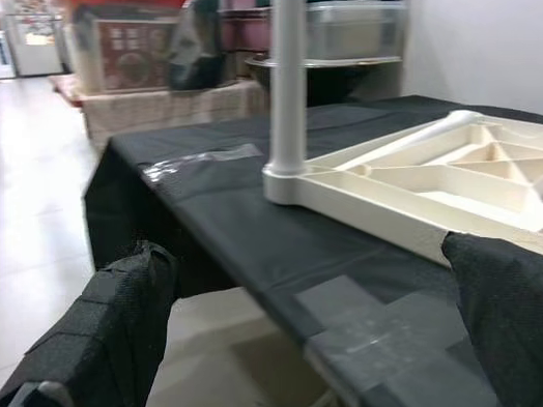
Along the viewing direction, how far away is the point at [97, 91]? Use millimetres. 1166
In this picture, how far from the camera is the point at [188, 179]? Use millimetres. 568
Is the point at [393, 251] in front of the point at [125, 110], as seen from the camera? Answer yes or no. Yes
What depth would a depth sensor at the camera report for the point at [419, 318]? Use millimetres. 315
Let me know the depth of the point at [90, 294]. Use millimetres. 77
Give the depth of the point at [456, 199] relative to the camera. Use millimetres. 512
